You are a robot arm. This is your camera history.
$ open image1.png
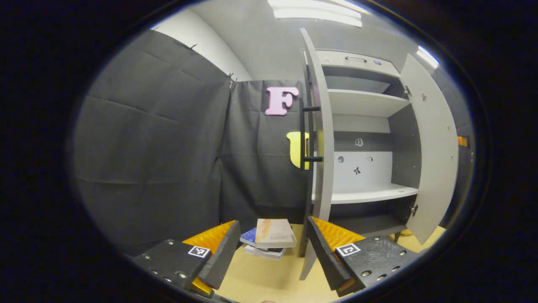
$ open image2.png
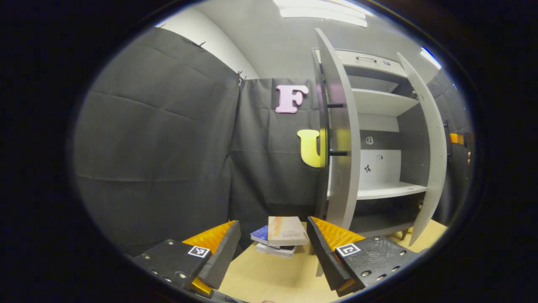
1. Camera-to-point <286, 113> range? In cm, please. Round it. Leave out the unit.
103
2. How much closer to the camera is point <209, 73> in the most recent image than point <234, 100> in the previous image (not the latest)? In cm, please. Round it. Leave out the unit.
34
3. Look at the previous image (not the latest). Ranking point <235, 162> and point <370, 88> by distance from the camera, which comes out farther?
point <235, 162>
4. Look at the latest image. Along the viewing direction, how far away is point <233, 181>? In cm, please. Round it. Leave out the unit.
101
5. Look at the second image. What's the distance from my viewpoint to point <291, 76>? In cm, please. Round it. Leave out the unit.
274
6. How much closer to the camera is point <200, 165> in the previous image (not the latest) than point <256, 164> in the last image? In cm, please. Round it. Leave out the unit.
16
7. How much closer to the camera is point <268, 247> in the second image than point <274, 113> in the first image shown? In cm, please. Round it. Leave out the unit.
55
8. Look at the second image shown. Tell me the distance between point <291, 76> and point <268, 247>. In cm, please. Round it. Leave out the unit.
352
